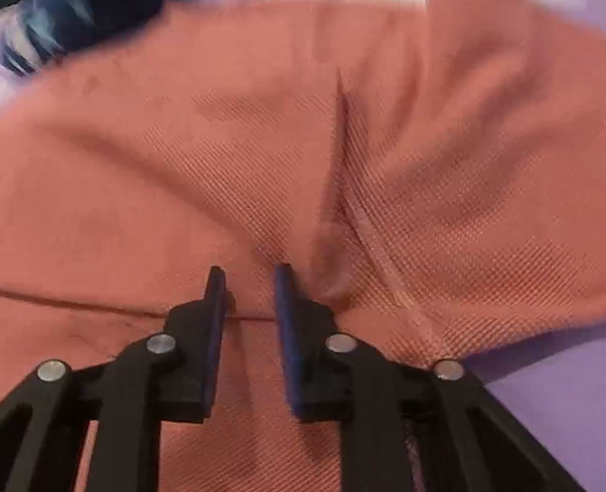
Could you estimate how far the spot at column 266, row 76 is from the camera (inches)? 5.7 inches.
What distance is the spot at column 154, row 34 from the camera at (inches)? 7.1 inches.
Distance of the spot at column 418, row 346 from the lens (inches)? 3.6 inches.
